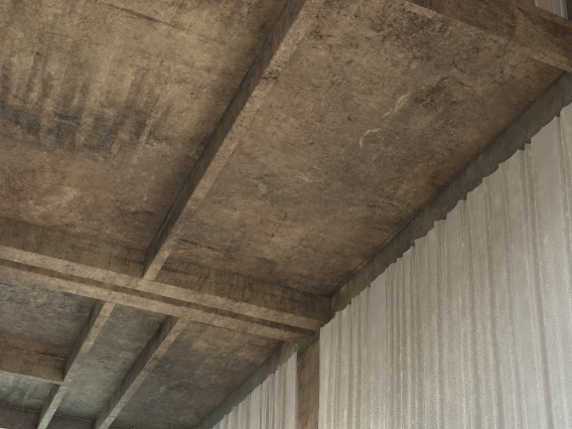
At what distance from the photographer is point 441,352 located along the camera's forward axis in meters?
12.1

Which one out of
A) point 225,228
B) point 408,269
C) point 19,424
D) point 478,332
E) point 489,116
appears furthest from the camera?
point 19,424

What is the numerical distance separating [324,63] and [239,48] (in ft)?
3.59

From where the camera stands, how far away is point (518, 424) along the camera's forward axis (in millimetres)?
10031

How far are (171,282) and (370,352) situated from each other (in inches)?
149

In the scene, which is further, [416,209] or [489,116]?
[416,209]

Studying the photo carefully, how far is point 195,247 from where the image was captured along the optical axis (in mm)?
15442

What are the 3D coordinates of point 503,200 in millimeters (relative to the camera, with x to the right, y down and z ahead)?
(2834, -164, 11772)

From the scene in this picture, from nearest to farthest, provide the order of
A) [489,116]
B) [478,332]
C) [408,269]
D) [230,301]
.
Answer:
[478,332], [489,116], [408,269], [230,301]

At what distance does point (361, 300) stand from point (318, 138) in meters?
3.41

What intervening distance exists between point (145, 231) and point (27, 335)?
533cm

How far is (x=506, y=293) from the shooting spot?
11.1 meters

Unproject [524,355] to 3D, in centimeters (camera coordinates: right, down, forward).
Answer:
(281, 165, 1031)

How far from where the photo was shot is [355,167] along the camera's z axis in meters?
13.4

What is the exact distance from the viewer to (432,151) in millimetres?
13014

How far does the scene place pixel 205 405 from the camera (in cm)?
2171

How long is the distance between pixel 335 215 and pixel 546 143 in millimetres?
4106

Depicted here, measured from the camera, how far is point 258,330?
16847mm

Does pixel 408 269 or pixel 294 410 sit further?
pixel 294 410

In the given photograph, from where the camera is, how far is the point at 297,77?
1187 cm

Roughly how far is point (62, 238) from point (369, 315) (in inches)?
210

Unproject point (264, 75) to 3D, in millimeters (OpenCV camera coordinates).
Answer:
(-261, -1642, 11064)
